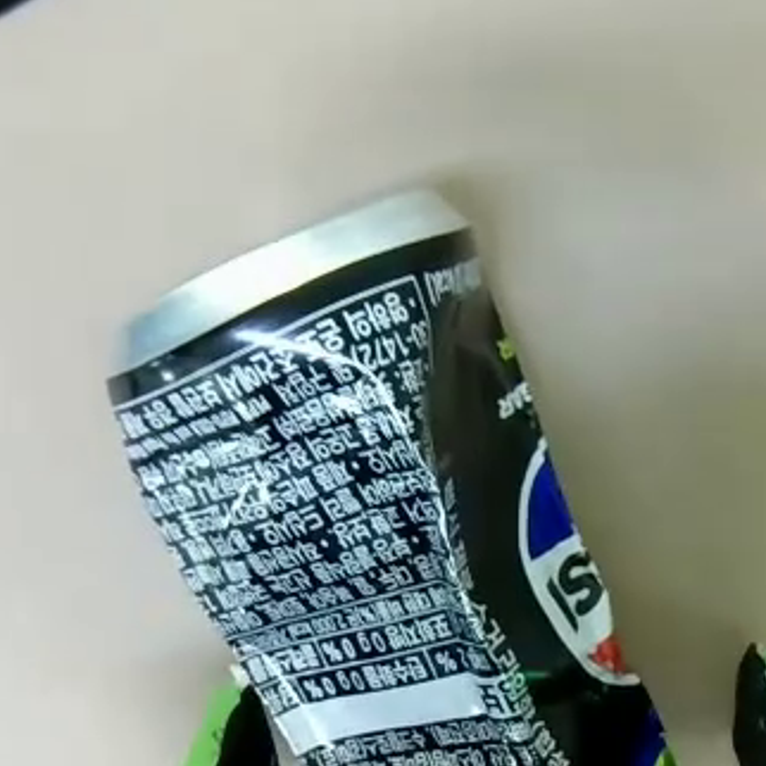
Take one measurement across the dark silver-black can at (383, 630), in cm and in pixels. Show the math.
Real size: about 5.1 cm
Endpoints: (245, 685), (586, 552)
Apparent size = sqrt((586 - 245)^2 + (685 - 552)^2) = 366 px
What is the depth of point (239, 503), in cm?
10.6
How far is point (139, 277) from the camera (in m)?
0.138
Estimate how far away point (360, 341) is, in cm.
10.0
